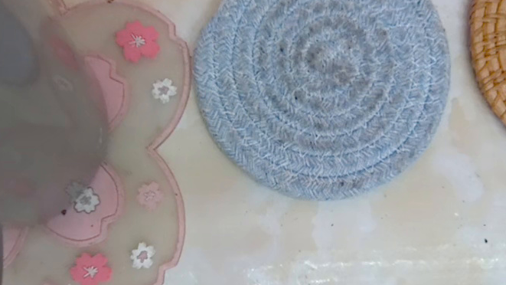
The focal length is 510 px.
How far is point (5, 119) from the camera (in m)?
0.12
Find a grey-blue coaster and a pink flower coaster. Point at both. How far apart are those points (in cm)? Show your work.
Grey-blue coaster: at (319, 52), depth: about 21.7 cm
Pink flower coaster: at (100, 253), depth: about 20.9 cm
Gap in the image plane: about 11.9 cm
Depth gap = 21.7 - 20.9 = 0.8 cm
Distance = sqrt(gap in the image plane^2 + depth gap^2) = sqrt(11.9^2 + 0.8^2) = 11.9 cm
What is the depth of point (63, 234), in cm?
20.8
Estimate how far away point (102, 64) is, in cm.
21.7
